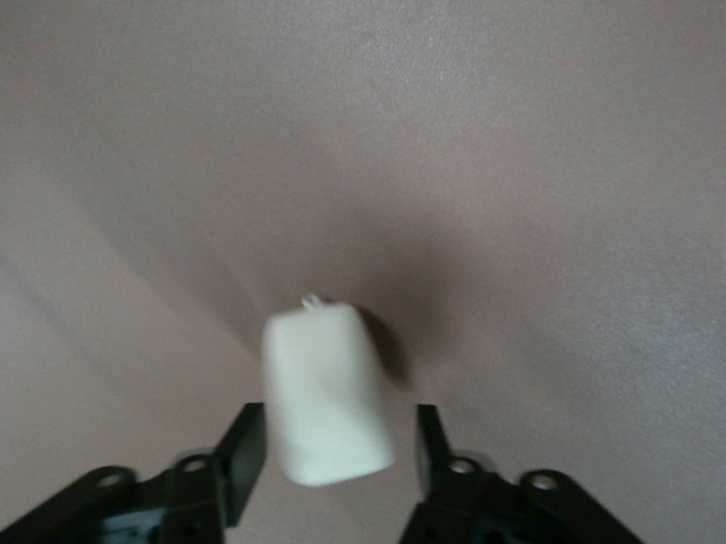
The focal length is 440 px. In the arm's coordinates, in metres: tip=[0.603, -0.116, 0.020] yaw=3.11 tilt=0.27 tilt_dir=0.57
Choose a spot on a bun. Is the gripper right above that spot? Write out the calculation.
Bun: at (326, 392)
Where the gripper would land: (338, 442)
Gap right in the picture ~ -0.003 m
Gap up in the picture ~ 0.024 m
Picture right, in the arm's axes = (cos(yaw), sin(yaw)) = (cos(3.11), sin(3.11)) = (-1.000, 0.032)
Picture up, in the arm's axes = (-sin(yaw), cos(yaw)) = (-0.032, -1.000)
Move = gap right * picture right + gap up * picture up = -0.003 * (-1.000, 0.032) + 0.024 * (-0.032, -1.000) = (0.002, -0.024) m
Goal = tip + move = (0.603, -0.116) + (0.002, -0.024) = (0.605, -0.140) m
Length of the move = sqrt(0.002**2 + (-0.024)**2) = 0.024 m
Lined up (within 0.02 m)? 0.024 >= 0.02, so no
